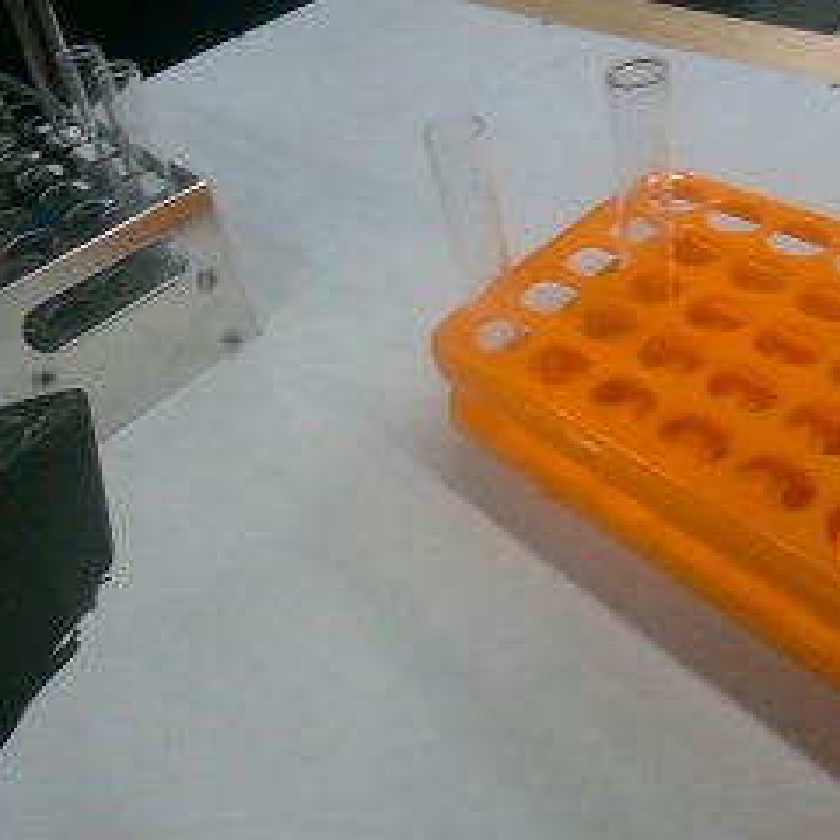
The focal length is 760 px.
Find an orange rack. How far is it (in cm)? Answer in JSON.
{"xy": [670, 386], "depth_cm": 20.6}
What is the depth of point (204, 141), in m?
0.459
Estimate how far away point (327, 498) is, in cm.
26.0
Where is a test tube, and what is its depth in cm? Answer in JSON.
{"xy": [642, 75], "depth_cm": 18.9}
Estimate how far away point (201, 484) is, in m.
0.272
